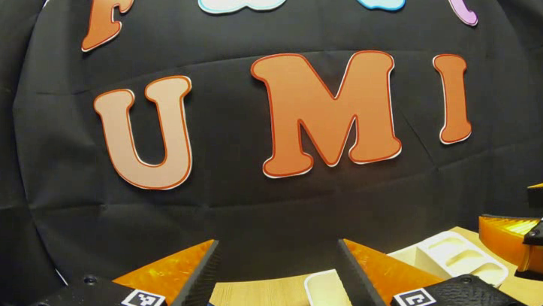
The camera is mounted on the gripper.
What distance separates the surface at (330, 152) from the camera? 56.9cm.
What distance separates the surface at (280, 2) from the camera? 51.9cm.
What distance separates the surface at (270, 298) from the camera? 57.0cm.
